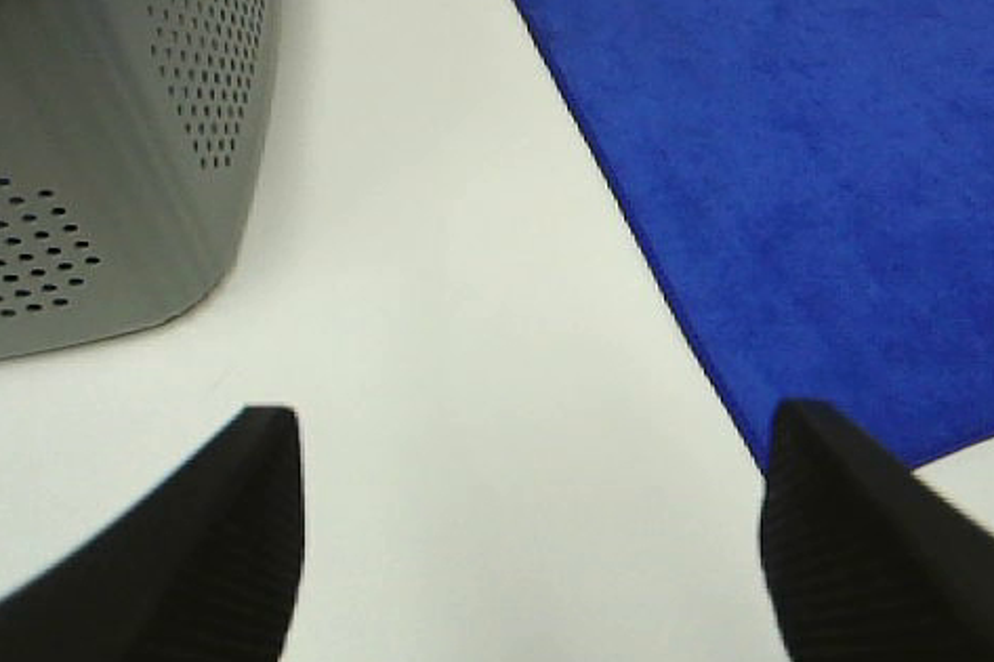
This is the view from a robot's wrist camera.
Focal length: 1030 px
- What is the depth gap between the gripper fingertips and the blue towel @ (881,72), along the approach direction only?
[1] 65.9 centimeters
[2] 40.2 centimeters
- 2
